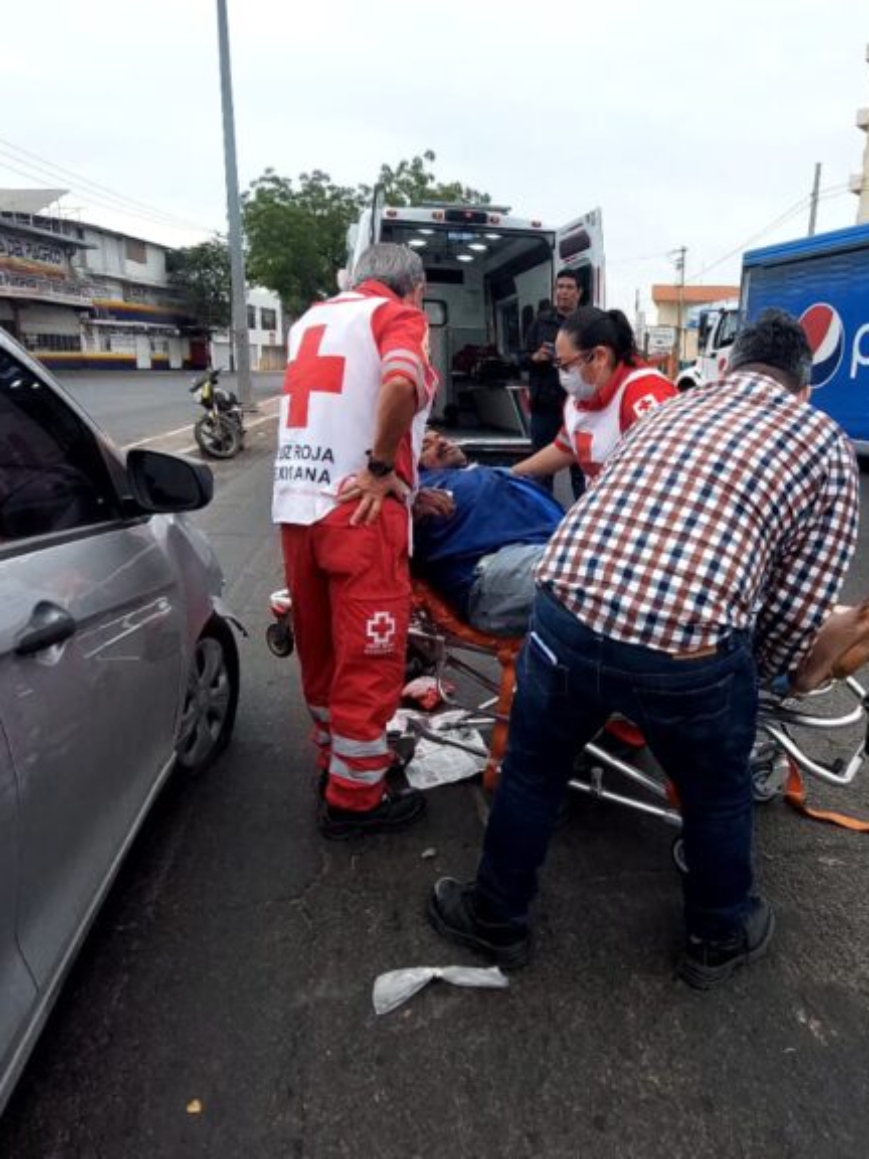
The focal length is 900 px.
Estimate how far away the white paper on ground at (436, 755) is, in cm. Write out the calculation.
Opposite edges: (392, 722), (488, 722)
Physical size ~ 35.3 cm
Size in the image = 488 - 392 = 96 px
Depth = focal length * physical size / size in the image = 900 * 35.3 / 96 = 330.9 cm
